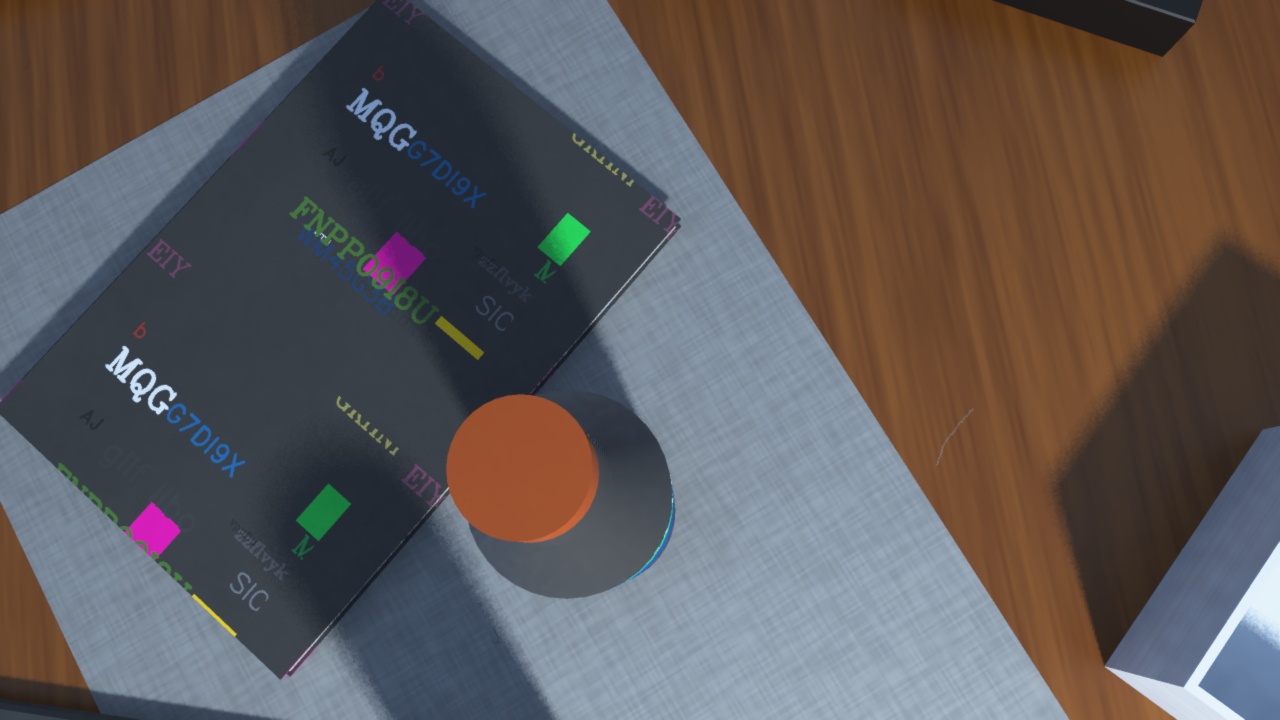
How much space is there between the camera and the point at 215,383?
1.483 feet

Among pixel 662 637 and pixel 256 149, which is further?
pixel 256 149

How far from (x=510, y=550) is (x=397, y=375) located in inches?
7.25

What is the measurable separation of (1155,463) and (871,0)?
0.766 feet

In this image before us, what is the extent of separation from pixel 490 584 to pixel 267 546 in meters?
0.092

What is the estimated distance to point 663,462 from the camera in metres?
0.310

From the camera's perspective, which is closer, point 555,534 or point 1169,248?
point 555,534

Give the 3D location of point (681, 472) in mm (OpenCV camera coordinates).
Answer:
(17, 47, 449)

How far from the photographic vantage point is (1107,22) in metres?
0.464

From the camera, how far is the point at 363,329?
454mm

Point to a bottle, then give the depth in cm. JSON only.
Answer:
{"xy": [560, 484], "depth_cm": 22.0}

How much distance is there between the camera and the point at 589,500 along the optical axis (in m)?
0.229

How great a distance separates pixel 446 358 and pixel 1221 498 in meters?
0.320

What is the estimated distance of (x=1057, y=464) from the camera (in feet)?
1.457

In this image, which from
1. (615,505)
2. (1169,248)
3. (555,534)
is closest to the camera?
(555,534)

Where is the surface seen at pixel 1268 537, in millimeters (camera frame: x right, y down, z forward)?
(219, 62, 377)

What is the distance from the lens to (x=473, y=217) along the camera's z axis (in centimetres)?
46.0

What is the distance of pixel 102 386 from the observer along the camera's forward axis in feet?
1.489
